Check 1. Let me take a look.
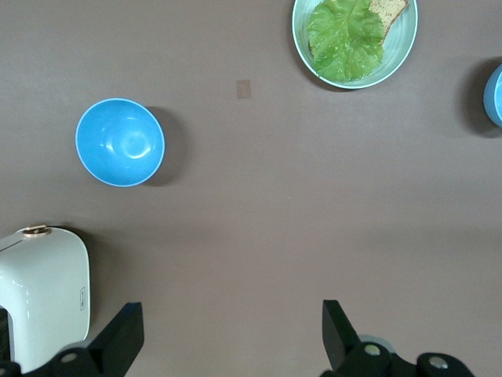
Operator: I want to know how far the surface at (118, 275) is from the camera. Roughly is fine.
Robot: 56 centimetres
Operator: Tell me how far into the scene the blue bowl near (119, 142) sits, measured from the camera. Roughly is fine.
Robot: 50 centimetres
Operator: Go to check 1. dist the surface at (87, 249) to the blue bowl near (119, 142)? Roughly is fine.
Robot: 20 centimetres
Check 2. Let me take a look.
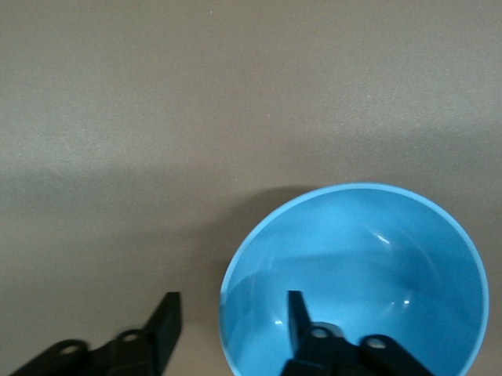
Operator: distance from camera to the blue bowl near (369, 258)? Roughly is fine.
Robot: 19 centimetres
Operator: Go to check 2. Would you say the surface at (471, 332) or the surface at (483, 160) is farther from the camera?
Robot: the surface at (483, 160)
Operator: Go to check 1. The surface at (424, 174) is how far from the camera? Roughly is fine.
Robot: 54 centimetres
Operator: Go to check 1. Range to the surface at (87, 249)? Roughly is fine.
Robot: 54 centimetres
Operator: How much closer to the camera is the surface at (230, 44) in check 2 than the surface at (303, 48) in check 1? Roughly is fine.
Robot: 30 centimetres
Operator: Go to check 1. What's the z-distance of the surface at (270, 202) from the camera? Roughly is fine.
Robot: 54 centimetres
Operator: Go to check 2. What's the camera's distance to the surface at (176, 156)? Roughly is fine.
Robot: 19 centimetres
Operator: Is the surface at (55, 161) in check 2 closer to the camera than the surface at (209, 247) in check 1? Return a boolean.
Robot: true
